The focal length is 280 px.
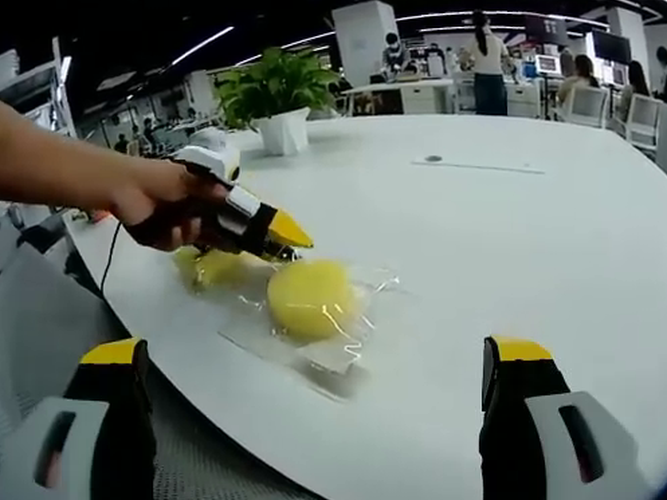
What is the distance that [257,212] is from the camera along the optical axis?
28.2cm

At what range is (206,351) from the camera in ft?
0.815

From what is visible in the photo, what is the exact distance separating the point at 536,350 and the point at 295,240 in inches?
9.77

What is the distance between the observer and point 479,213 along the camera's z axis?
36.5 centimetres

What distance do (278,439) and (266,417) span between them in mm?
22

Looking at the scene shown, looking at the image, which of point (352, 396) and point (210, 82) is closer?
point (352, 396)

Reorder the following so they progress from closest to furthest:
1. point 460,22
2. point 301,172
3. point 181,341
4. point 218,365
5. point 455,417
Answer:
point 455,417
point 218,365
point 181,341
point 301,172
point 460,22

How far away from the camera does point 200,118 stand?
5.132 m

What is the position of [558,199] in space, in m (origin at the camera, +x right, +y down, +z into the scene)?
(0.371, -0.069, 0.349)

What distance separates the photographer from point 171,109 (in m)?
5.067

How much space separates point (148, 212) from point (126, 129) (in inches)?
271.60

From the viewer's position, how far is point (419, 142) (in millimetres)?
697

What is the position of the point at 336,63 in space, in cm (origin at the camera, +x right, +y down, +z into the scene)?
(11.3, -404.0, 520.7)

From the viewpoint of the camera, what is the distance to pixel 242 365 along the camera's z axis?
23.2 cm

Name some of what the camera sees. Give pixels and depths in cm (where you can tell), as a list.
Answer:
- round block (312, 299): 24.1 cm
- potted plant (281, 103): 70.8 cm
- table (529, 237): 29.7 cm
- mesh chair (12, 345)
- small round port (434, 158): 57.0 cm
- clear plastic bag (348, 338)

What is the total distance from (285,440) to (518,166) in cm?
59.0

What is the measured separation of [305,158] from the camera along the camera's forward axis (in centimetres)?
73.5

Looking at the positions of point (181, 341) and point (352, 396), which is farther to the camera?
point (181, 341)
